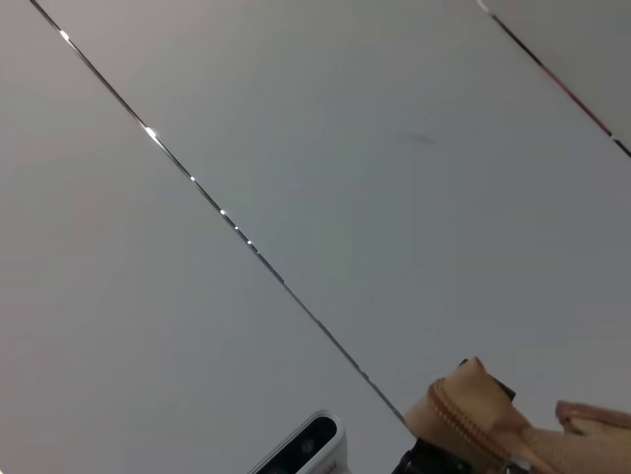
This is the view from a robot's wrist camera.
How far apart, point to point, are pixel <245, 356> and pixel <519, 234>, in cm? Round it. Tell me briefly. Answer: The distance of pixel <245, 356> from pixel <519, 234> is about 35cm.
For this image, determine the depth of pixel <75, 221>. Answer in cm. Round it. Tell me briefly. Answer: The depth of pixel <75, 221> is 73cm.
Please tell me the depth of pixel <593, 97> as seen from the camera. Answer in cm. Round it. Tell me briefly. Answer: From the lens, pixel <593, 97> is about 70cm away.
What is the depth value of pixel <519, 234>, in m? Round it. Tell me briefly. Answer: The camera is separated from pixel <519, 234> by 0.69m.
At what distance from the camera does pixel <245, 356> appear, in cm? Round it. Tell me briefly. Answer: In this image, the depth of pixel <245, 356> is roughly 70cm.
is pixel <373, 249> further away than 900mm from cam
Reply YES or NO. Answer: NO
